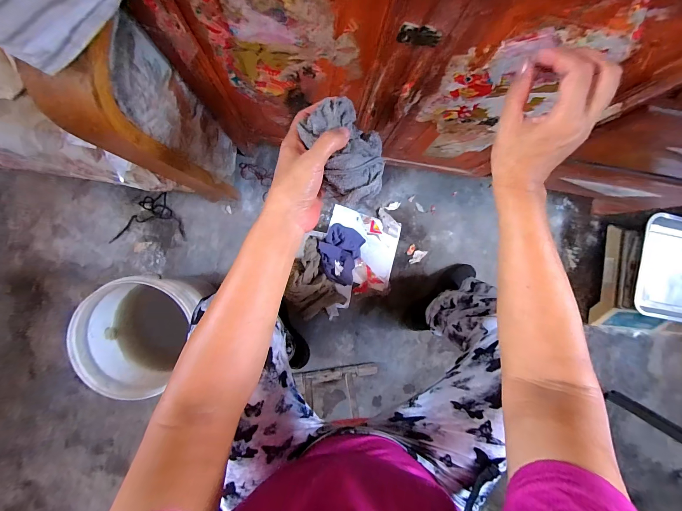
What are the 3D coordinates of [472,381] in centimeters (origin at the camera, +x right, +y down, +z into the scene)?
(20.3, 19.4, 45.1)

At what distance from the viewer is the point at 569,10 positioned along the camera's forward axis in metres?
0.252

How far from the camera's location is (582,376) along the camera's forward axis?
292 millimetres

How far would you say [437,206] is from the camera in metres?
0.889

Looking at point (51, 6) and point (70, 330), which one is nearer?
point (51, 6)

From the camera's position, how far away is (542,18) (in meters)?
0.264

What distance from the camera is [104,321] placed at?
26.10 inches

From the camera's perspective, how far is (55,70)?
0.926 feet

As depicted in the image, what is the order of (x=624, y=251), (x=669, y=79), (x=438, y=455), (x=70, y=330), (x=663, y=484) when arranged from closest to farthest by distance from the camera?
(x=669, y=79) → (x=438, y=455) → (x=70, y=330) → (x=624, y=251) → (x=663, y=484)

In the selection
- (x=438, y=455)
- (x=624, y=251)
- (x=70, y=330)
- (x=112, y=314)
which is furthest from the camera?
(x=624, y=251)

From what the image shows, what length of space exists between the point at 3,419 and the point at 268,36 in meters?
1.202

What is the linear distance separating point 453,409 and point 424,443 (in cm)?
7.2

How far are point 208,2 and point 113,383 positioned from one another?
2.205ft

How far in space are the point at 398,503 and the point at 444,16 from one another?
44.0 cm

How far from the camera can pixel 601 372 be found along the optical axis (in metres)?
0.929

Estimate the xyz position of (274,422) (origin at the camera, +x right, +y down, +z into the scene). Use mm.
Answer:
(-93, 231, 406)

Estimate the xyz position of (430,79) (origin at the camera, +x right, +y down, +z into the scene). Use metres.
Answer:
(0.109, -0.214, 0.357)

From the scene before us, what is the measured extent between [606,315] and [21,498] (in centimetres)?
170.6

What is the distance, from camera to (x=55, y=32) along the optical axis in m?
0.254

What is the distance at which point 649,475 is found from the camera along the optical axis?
3.006ft

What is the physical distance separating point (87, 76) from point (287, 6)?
0.218m

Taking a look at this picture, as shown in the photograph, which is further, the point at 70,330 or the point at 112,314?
the point at 112,314

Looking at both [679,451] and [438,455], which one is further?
[679,451]
